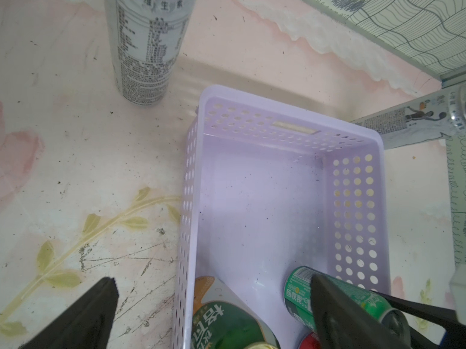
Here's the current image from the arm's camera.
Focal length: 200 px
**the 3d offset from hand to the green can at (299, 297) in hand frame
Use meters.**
The fingertips need to go 0.107 m right, 0.154 m down and 0.096 m forward.

